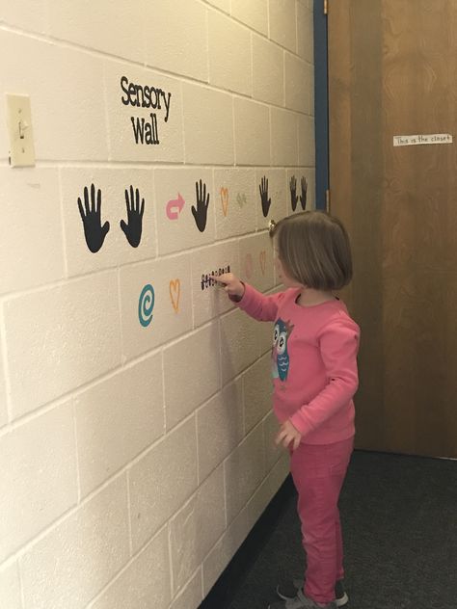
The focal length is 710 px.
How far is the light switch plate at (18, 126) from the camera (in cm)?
119.5
